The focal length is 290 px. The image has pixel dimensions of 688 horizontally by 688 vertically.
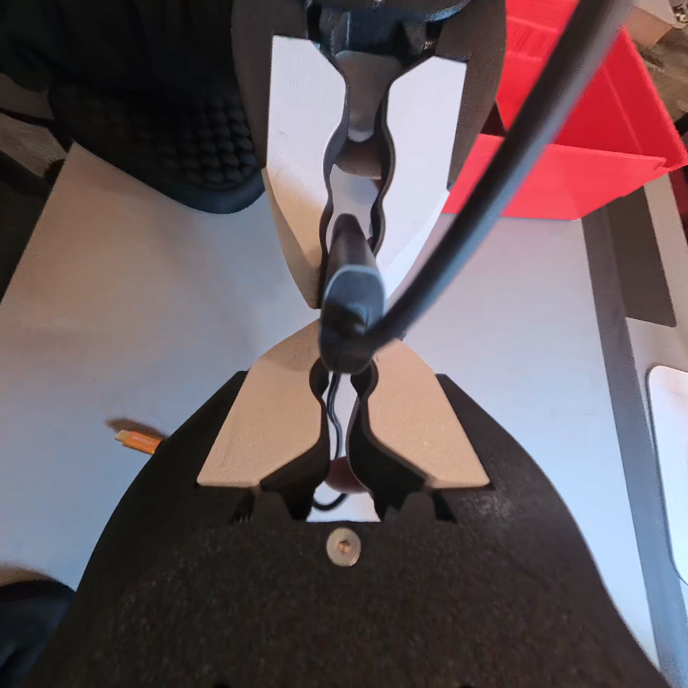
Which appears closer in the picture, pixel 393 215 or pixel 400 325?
pixel 400 325

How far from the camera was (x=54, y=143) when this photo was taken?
2.906ft

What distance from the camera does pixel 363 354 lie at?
7.3 centimetres

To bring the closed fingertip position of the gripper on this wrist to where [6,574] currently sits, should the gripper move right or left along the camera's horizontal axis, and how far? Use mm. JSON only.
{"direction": "left", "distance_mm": 200}

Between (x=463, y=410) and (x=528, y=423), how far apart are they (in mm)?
260

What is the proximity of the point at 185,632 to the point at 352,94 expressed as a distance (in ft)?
0.59

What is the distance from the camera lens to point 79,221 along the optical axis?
0.757 ft

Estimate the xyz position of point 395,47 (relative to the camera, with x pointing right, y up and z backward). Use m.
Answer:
(0.019, 0.112, -0.109)

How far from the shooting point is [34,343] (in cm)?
20.3

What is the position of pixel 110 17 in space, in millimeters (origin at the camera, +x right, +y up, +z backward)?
(-154, 216, -191)

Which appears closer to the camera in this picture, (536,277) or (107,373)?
(107,373)

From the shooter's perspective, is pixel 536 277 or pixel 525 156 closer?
pixel 525 156

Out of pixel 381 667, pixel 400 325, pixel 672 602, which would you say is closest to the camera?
pixel 381 667

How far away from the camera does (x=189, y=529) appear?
0.182 feet

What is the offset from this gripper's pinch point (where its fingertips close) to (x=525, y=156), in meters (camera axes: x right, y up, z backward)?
(0.029, 0.021, 0.099)

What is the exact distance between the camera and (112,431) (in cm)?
20.2

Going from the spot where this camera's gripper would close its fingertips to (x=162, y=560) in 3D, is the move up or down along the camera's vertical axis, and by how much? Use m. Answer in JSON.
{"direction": "down", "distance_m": 0.046}

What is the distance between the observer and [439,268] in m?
0.05

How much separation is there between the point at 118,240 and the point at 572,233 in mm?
503

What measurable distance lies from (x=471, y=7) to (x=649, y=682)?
0.558ft

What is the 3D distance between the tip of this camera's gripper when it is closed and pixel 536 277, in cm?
30.8

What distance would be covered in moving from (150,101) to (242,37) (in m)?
0.23

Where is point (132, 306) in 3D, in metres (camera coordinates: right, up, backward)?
(-0.165, 0.029, -0.225)

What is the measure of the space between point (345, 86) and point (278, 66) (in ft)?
0.08

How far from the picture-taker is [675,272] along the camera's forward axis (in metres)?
0.41

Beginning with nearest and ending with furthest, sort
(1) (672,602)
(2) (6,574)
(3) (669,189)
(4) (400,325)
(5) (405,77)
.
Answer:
(4) (400,325) → (5) (405,77) → (2) (6,574) → (1) (672,602) → (3) (669,189)

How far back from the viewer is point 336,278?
2.84 inches
